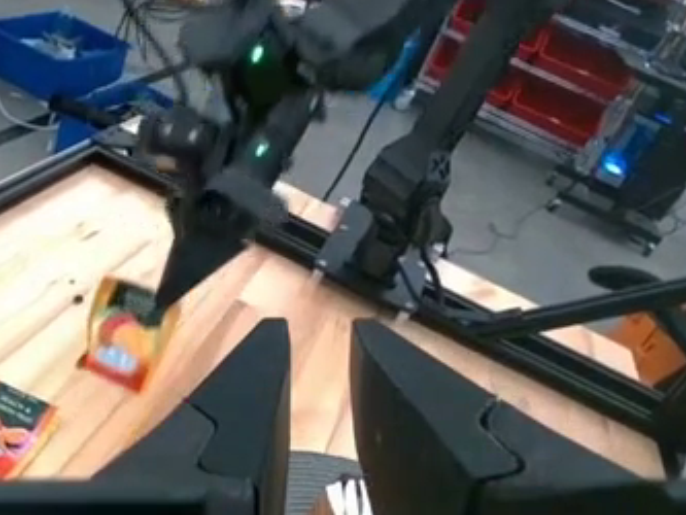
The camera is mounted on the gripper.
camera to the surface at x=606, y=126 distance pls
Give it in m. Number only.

4.264

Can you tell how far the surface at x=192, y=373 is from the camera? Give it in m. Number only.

0.571

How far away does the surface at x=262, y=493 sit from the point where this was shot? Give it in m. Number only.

0.063

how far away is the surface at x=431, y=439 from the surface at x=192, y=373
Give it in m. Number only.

0.525

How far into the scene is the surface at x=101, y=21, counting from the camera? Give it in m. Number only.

3.481

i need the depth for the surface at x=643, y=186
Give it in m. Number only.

4.151

